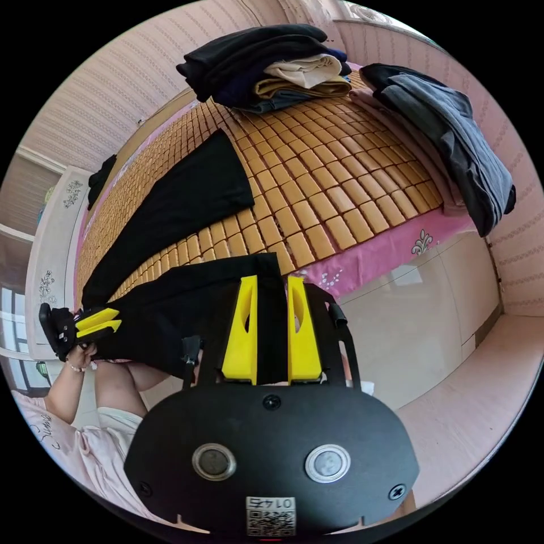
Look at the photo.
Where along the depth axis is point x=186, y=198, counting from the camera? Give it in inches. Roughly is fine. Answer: Approx. 11 inches
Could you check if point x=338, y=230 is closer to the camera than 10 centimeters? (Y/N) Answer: N
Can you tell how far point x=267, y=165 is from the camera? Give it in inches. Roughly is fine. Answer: Approx. 9 inches
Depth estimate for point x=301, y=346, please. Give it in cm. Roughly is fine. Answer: Approx. 7 centimeters
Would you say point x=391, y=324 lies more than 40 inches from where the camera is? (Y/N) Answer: N
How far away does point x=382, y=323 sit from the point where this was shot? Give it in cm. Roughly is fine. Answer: Approx. 62 centimeters
